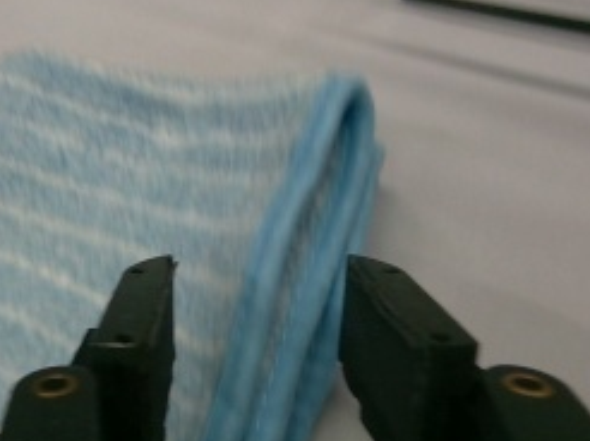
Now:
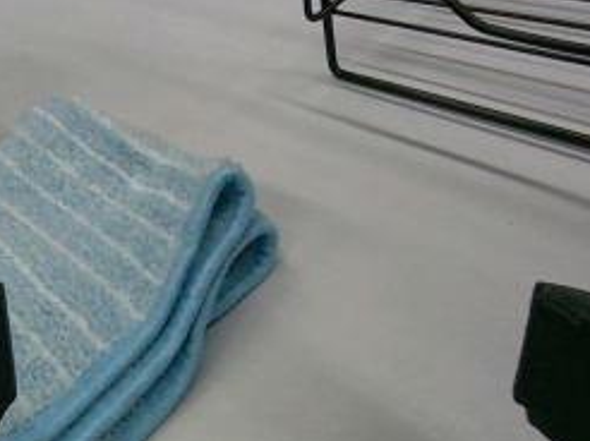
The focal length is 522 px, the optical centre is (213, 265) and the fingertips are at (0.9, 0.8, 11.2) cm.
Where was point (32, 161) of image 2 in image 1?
[9, 141]
